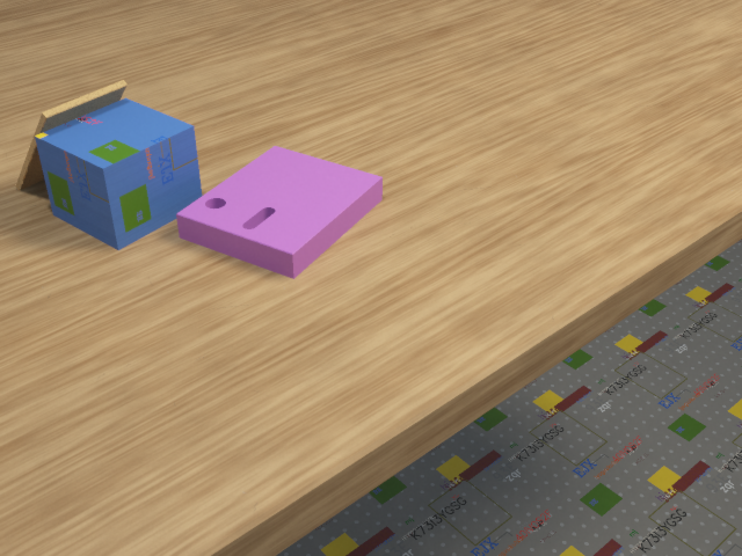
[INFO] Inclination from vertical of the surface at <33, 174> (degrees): 37
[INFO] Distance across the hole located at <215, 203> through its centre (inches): 0.5
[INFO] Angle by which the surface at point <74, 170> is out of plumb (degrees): 0
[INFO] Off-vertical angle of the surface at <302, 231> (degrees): 90
